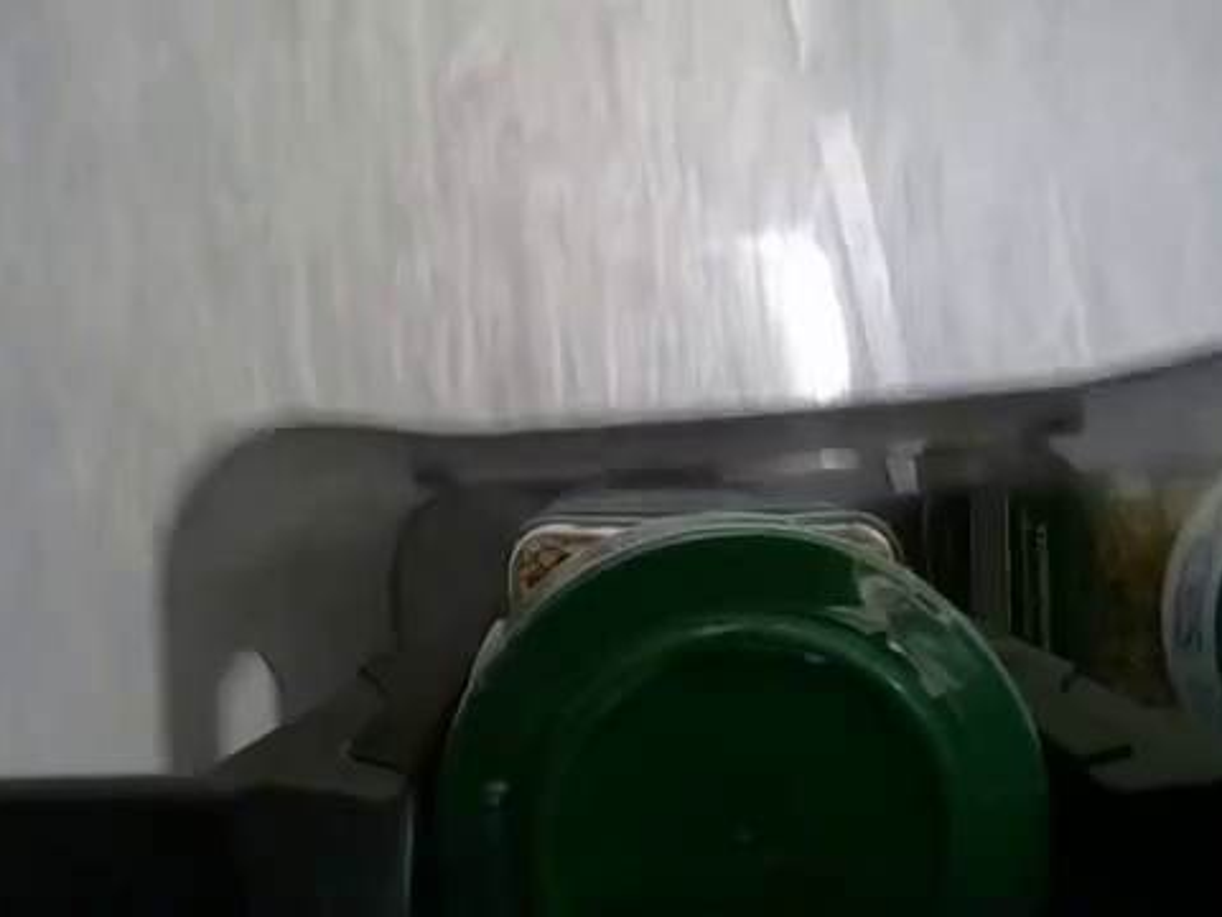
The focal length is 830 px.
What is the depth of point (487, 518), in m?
0.211
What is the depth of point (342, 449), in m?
0.217
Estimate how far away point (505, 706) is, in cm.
6.2
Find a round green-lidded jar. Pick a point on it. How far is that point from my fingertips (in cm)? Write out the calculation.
Where the fingertips would meet: pixel (693, 602), depth ≈ 10.9 cm
Round green-lidded jar: pixel (744, 737), depth ≈ 6.0 cm
Forward = object depth - fingertip depth = 6.0 - 10.9 = -4.9 cm
Right of the fingertips ≈ -0.1 cm
Down from the fingertips ≈ 0.2 cm
Total distance = √(forward² + right² + down²) = √((-4.9)² + (-0.1)² + 0.2²) = 4.9 cm
